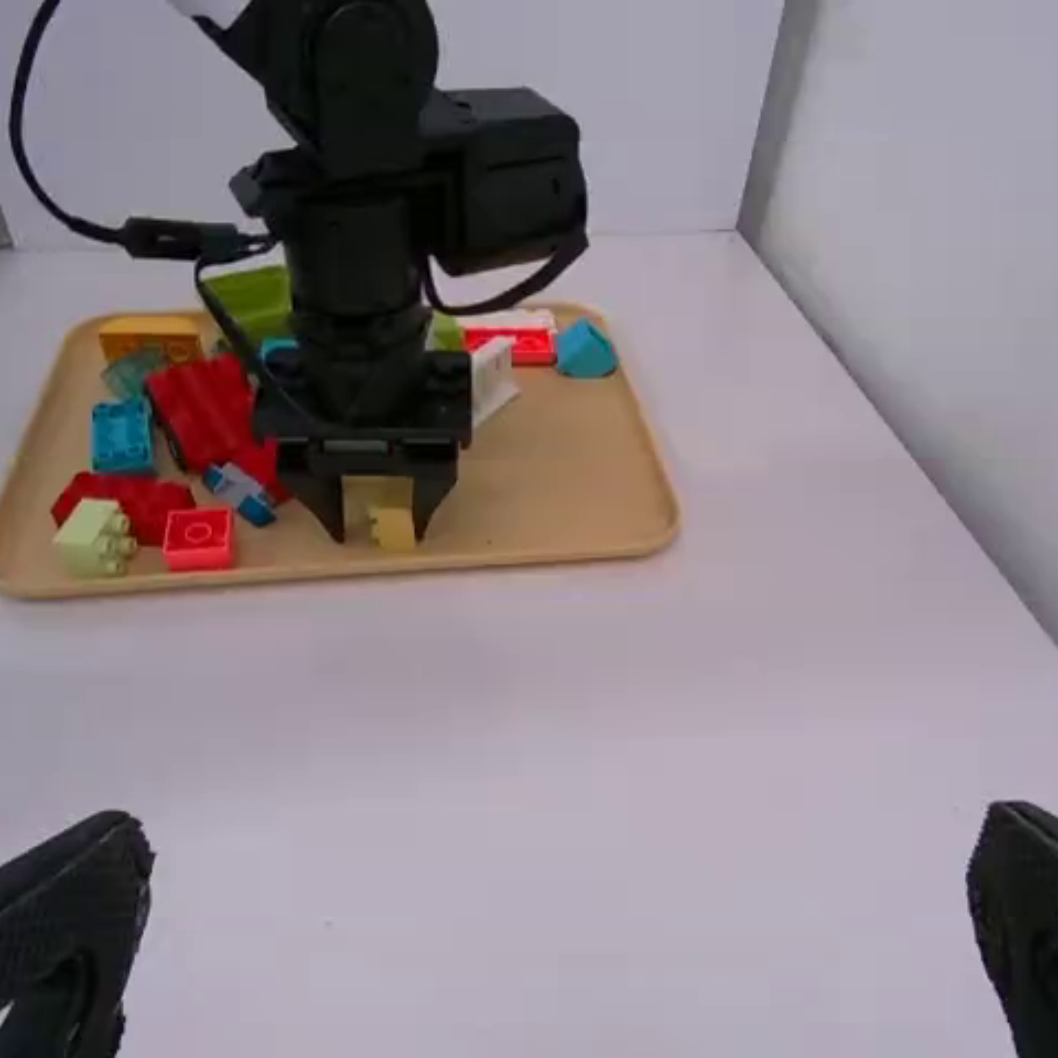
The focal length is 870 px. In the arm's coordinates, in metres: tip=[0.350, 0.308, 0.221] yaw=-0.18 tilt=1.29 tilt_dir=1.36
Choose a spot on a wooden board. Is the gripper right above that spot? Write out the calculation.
Wooden board: pixel (565, 483)
Spot straight below the gripper: below the picture
Error right in the picture ≈ 0.022 m
Error up in the picture ≈ 0.370 m
Picture right, in the arm's axes = (cos(yaw), sin(yaw)) = (cos(-0.18), sin(-0.18)) = (0.984, -0.179)
Picture up, in the arm's axes = (-sin(yaw), cos(yaw)) = (0.179, 0.984)
Move = error right · picture right + error up · picture up = 0.022 · (0.984, -0.179) + 0.370 · (0.179, 0.984) = (0.088, 0.360) m
New position = tip + move = (0.350, 0.308) + (0.088, 0.360) = (0.438, 0.668) m
Distance to move = √(0.088² + 0.360²) = 0.371 m
Lined up (within 0.02 m)? 0.371 ≥ 0.02, so no
